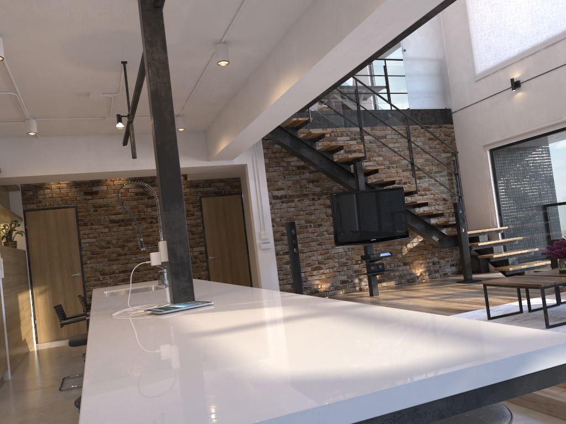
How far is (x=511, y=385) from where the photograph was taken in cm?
79

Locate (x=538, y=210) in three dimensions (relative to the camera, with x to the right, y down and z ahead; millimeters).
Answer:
(3851, -143, 7383)

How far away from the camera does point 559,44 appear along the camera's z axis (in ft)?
22.1

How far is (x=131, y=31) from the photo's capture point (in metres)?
3.75

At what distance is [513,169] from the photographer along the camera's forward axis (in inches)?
305

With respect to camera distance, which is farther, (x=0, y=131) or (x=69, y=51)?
(x=0, y=131)

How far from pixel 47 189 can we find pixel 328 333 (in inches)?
311

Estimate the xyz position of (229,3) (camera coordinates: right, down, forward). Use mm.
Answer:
(-384, -1544, 3491)

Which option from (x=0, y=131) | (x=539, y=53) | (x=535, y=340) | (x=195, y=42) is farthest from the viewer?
(x=539, y=53)

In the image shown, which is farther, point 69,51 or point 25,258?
point 25,258

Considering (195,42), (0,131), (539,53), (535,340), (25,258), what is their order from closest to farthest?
(535,340) < (195,42) < (0,131) < (539,53) < (25,258)

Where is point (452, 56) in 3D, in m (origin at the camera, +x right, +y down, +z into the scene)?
(2.99, -2.89, 8.66)

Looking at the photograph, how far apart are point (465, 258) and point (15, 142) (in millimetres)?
6422

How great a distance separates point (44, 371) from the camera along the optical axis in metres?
5.55

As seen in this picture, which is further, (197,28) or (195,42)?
(195,42)

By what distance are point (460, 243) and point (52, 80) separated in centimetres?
579

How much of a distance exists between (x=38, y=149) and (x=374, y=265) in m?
4.76

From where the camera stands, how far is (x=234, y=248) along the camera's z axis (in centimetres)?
896

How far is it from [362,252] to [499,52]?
3803 millimetres

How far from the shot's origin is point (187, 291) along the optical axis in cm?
228

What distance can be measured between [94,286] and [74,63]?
4772mm

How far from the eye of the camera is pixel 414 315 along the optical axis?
1238 millimetres

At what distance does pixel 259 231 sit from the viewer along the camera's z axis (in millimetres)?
7333
